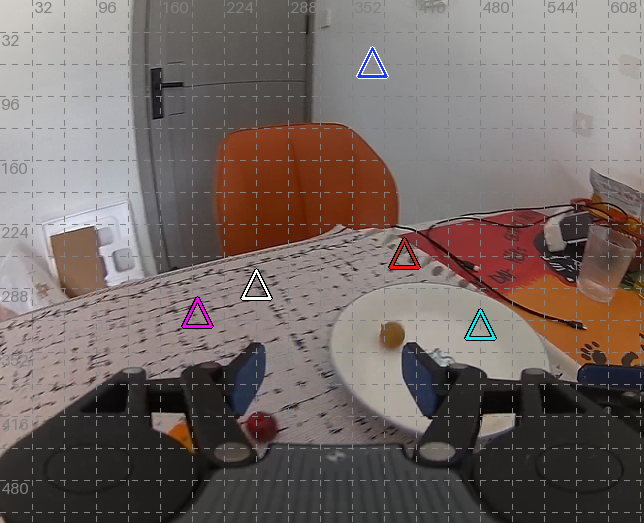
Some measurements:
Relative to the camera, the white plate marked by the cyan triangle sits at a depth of 34.4 cm.
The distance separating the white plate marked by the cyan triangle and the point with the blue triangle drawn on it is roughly 123.4 cm.
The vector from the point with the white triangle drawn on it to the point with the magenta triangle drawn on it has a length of 8.7 cm.
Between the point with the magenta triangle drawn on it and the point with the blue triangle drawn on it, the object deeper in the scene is the point with the blue triangle drawn on it.
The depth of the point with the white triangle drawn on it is 44.0 cm.
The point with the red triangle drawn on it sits 51.9 cm from the camera.
